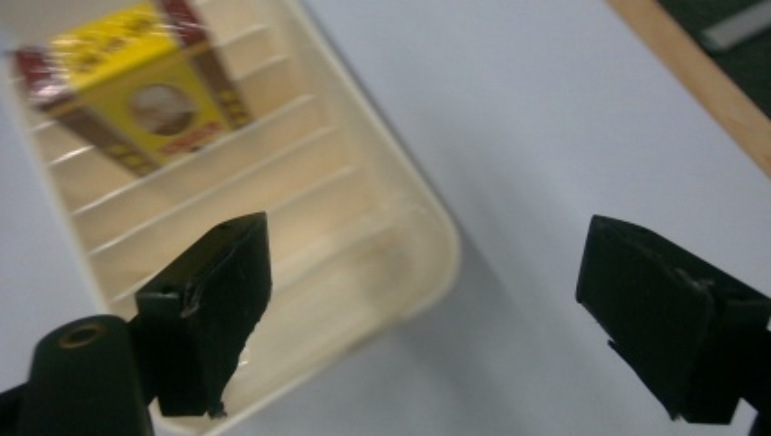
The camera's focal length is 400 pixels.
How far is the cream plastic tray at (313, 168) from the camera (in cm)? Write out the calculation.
Physical span ≈ 14.5 cm
Opposite edges: (98, 285), (375, 115)
Span in pixels = √((375 − 98)² + (285 − 115)²) = 325 px
Distance from the camera = focal length × physical span / span in pixels = 400 × 14.5 / 325 = 17.8 cm
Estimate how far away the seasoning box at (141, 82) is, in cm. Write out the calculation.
Physical span ≈ 5.5 cm
Opposite edges: (61, 123), (211, 48)
Span in pixels = √((211 − 61)² + (123 − 48)²) = 168 px
Distance from the camera = focal length × physical span / span in pixels = 400 × 5.5 / 168 = 13.1 cm
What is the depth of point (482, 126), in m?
0.273
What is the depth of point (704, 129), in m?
0.283
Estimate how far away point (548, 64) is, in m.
0.290
